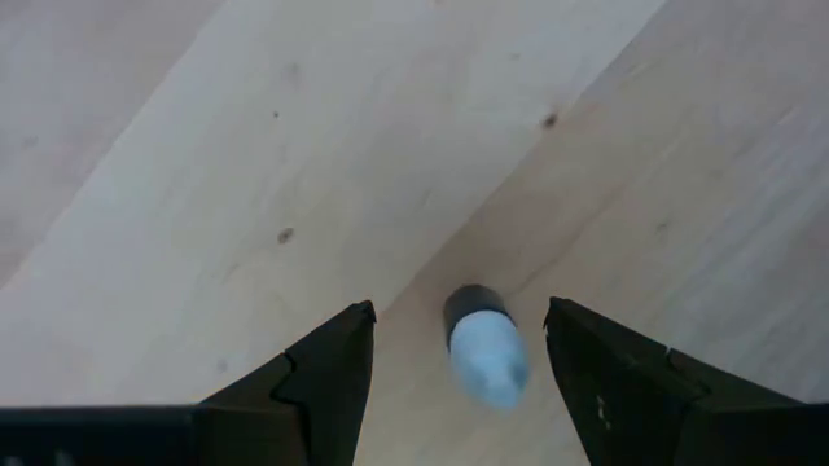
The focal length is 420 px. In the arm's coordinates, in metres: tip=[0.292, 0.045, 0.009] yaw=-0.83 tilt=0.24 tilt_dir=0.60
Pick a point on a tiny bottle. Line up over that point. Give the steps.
Tiny bottle: pixel (488, 352)
Going straight down, the gripper lands at: (456, 310)
Error right in the picture ≈ 0.004 m
Error up in the picture ≈ -0.004 m
Picture right, in the arm's axes = (cos(yaw), sin(yaw)) = (cos(-0.83), sin(-0.83)) = (0.675, -0.738)
Picture up, in the arm's axes = (-sin(yaw), cos(yaw)) = (0.738, 0.675)
Move = error right × picture right + error up × picture up = 0.004 × (0.675, -0.738) + (-0.004) × (0.738, 0.675) = (0.000, -0.006) m
New position = tip + move = (0.292, 0.045) + (0.000, -0.006) = (0.292, 0.039) m
Distance to move = √(0.000² + (-0.006)²) = 0.006 m
Lined up already (within 0.02 m)? 0.006 < 0.02, so yes
